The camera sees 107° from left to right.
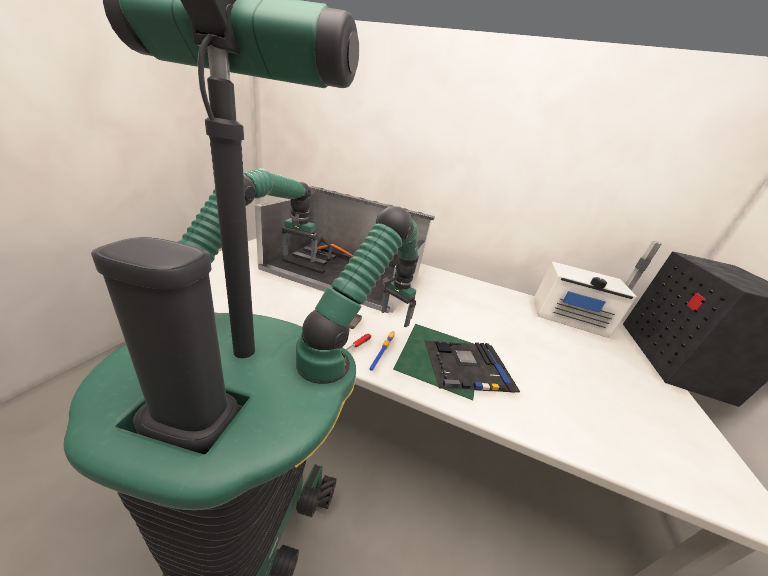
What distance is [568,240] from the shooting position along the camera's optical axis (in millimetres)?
2000

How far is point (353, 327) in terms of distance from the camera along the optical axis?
52.08 inches

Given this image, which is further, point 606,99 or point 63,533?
point 606,99

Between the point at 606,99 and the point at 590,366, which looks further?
the point at 606,99

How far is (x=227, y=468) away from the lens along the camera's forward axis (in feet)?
1.597

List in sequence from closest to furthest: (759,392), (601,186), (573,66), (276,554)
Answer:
(276,554)
(759,392)
(573,66)
(601,186)

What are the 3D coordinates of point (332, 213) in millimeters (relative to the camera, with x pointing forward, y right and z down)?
(1962, -352, -509)

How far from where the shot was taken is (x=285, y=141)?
2.424m

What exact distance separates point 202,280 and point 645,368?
75.33 inches

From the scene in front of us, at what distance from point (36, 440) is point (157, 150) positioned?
1.672m

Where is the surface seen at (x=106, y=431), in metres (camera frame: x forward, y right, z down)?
(0.505, -0.489, 0.253)

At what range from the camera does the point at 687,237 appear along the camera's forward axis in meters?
1.772

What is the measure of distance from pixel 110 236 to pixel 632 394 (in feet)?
9.385

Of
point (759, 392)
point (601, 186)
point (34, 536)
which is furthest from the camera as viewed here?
point (601, 186)

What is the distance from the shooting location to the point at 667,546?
1402 millimetres

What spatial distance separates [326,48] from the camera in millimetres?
407

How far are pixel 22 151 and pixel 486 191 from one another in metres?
2.490

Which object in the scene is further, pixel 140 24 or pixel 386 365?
pixel 386 365

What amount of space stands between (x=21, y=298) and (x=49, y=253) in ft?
0.825

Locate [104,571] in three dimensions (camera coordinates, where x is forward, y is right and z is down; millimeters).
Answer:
(1036, -1008, 1023)

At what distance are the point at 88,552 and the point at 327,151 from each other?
99.63 inches

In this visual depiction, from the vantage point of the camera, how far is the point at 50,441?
1.371 metres

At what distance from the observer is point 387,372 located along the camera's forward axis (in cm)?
112.6
